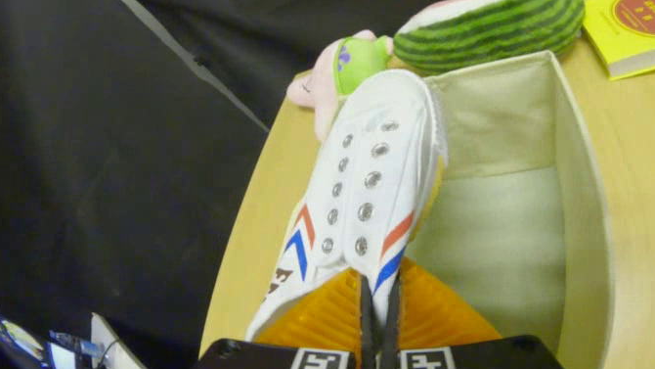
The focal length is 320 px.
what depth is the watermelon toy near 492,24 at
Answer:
29.0 centimeters
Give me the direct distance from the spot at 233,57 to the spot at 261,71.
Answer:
9.2 centimeters
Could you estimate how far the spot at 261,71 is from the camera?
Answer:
77.4 centimeters
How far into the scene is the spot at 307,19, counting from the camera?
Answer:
60.6 centimeters
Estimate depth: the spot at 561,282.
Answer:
21.5 centimeters
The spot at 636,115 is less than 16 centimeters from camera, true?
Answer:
no
